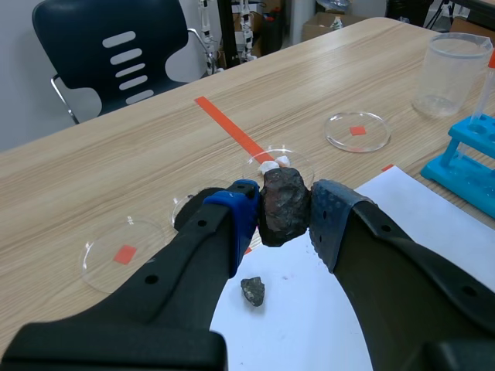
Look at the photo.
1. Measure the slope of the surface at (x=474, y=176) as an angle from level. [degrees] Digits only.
3
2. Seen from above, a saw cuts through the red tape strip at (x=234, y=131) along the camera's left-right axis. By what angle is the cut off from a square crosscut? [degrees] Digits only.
29
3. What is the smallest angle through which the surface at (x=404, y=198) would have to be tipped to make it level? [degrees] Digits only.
1
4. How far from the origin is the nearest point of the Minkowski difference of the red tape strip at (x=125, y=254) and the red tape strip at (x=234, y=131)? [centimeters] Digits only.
19.4
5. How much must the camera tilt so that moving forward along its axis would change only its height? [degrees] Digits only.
44
